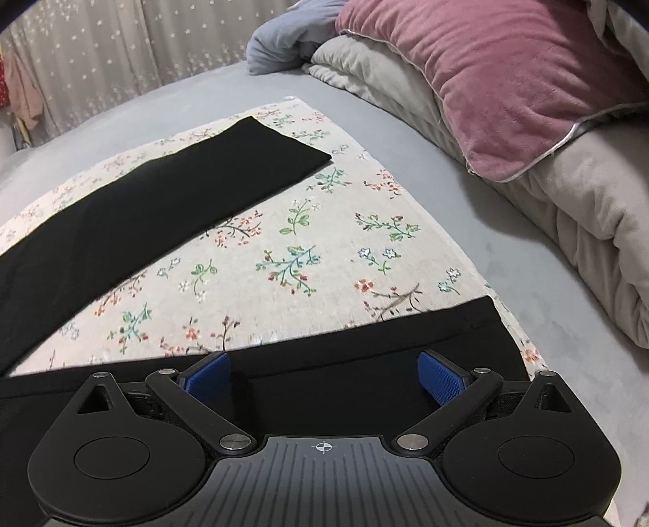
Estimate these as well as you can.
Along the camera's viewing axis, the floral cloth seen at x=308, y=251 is 21 centimetres out.
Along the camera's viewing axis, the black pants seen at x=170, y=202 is 26 centimetres out.
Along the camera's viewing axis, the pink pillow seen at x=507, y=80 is 15 centimetres out.
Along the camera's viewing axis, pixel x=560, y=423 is 5 centimetres out.
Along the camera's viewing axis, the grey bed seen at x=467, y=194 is 25 centimetres out.
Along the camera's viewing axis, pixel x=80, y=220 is 27 centimetres out.
